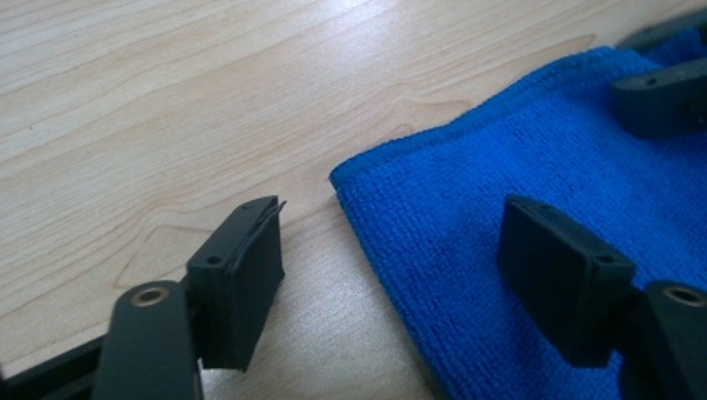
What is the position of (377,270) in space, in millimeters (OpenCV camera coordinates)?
(6, 19, 97)

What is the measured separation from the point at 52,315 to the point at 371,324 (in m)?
0.087

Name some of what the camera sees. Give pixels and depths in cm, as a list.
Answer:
- cloth (516, 157): 10.7 cm

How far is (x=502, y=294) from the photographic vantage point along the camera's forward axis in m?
0.088

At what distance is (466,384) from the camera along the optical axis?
79 millimetres

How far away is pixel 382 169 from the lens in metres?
0.097

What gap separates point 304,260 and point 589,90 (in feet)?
0.358

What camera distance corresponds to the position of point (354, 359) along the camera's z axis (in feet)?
0.316

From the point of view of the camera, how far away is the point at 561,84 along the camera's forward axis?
4.83 inches

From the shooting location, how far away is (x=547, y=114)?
117mm

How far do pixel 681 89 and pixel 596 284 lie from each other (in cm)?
7.5

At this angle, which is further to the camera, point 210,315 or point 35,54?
point 35,54

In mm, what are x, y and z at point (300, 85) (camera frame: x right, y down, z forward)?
(-20, -43, 136)

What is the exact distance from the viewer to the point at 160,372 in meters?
0.047

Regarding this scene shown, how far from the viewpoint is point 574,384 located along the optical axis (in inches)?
3.19

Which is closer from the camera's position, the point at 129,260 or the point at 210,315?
the point at 210,315

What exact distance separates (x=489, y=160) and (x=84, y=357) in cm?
10.3

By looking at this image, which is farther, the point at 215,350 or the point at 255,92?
the point at 255,92
